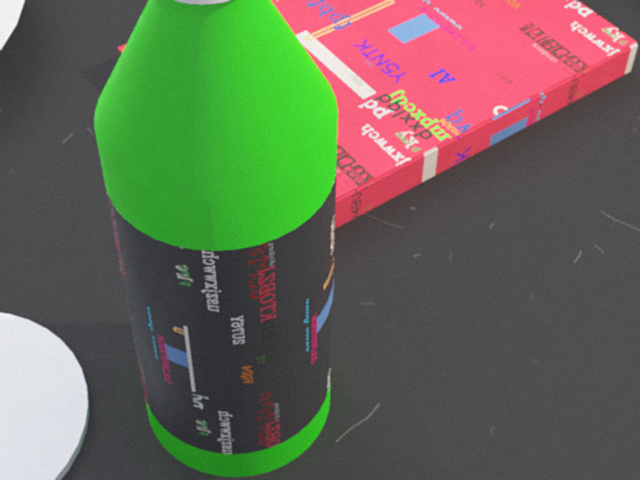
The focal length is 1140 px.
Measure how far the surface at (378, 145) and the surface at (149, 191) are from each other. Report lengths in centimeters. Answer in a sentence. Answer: Between the surface at (378, 145) and the surface at (149, 191), the distance is 20 centimeters.
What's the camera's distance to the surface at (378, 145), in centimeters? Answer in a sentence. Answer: Seen from the camera, the surface at (378, 145) lies at a depth of 47 centimeters.
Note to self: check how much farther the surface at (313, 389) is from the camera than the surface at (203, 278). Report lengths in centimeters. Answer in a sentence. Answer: The depth of the surface at (313, 389) exceeds that of the surface at (203, 278) by 6 centimeters.
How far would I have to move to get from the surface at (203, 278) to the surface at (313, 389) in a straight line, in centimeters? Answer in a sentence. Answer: Measured point to point, the surface at (203, 278) and the surface at (313, 389) are 8 centimeters apart.
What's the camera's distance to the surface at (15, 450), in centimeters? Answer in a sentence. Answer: The camera sees the surface at (15, 450) at a depth of 39 centimeters.
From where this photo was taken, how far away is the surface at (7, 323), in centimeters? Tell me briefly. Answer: The scene depth at the surface at (7, 323) is 43 centimeters.
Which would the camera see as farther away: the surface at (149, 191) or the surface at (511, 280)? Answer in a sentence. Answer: Looking at the surface at (149, 191) and the surface at (511, 280), the one further back is the surface at (511, 280).
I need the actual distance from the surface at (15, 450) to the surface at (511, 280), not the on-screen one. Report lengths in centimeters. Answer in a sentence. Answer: The distance of the surface at (15, 450) from the surface at (511, 280) is about 20 centimeters.
